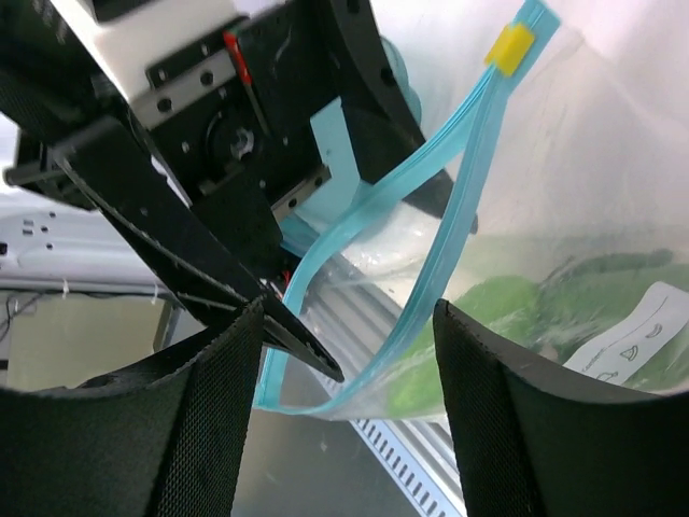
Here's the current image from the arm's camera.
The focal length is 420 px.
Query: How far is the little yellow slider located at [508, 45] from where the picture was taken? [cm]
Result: 14.2 cm
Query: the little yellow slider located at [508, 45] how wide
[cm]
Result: 1.1 cm
